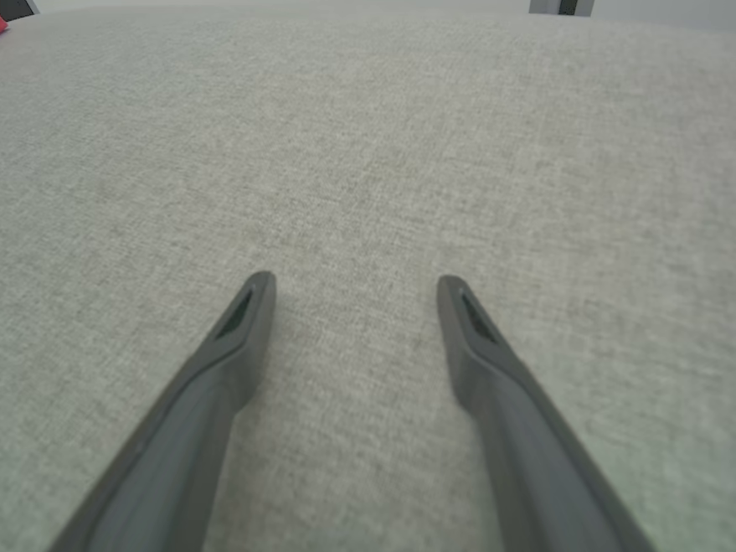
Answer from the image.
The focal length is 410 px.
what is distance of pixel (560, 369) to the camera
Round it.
0.09 metres from the camera.

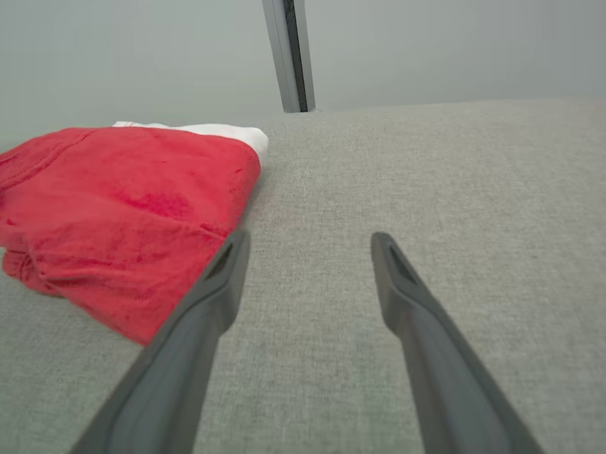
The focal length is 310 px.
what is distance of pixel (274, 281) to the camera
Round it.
0.17 metres from the camera.

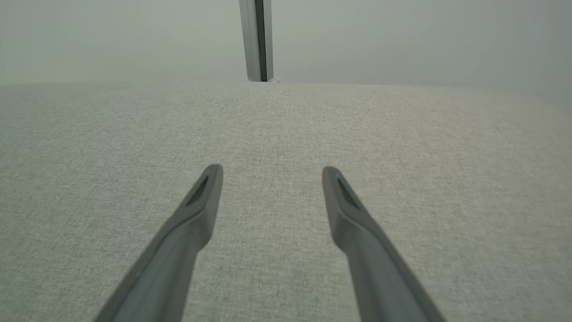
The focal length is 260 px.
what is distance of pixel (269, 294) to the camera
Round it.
0.14 metres from the camera.

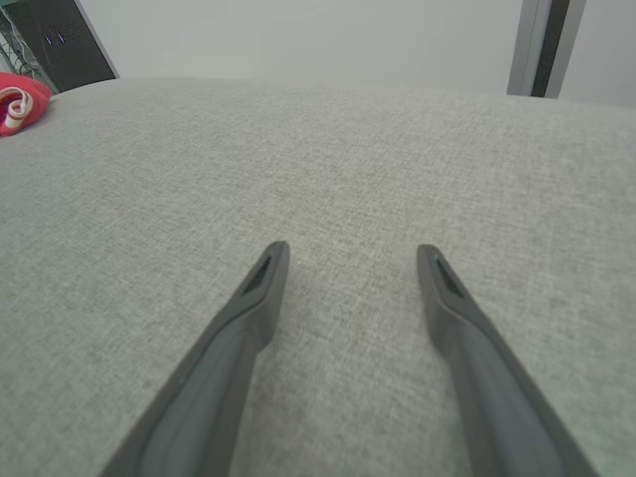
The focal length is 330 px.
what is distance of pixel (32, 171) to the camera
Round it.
0.23 metres from the camera.

